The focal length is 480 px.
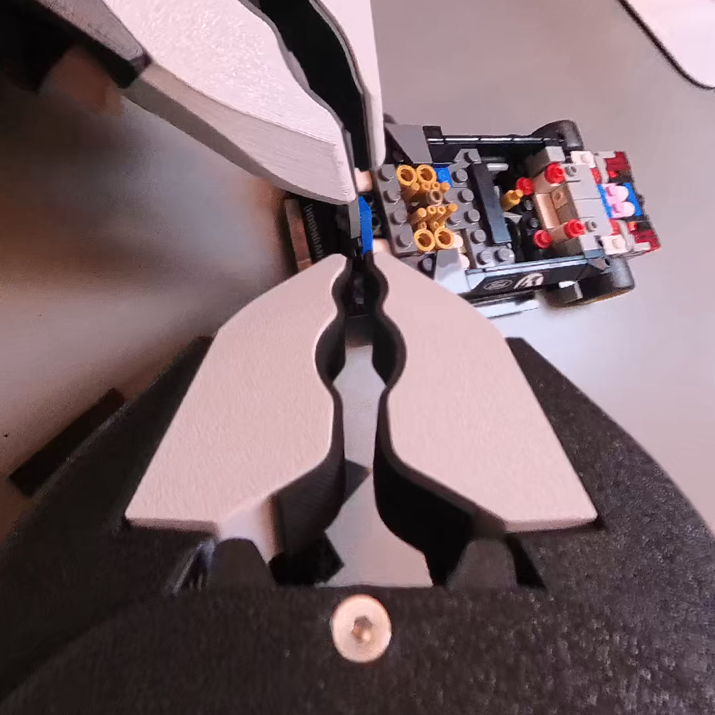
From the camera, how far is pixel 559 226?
0.197 m

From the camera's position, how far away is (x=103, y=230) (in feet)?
0.488

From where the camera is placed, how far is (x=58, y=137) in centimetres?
14.7

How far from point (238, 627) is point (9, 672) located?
2.4 cm

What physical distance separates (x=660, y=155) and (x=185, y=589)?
0.999 ft

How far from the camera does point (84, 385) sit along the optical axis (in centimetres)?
14.2

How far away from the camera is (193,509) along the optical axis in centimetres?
6.9

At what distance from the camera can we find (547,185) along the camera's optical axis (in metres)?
0.192

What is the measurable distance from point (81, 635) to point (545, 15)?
318 millimetres

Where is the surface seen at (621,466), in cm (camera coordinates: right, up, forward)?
(3.9, -1.5, 7.3)

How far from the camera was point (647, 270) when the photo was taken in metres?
0.233

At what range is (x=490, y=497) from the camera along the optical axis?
2.75 inches

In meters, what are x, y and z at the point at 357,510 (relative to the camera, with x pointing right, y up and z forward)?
(0.000, -0.047, 0.164)

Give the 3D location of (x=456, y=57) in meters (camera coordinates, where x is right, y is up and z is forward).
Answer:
(0.048, 0.146, 0.214)

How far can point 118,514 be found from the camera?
0.224ft
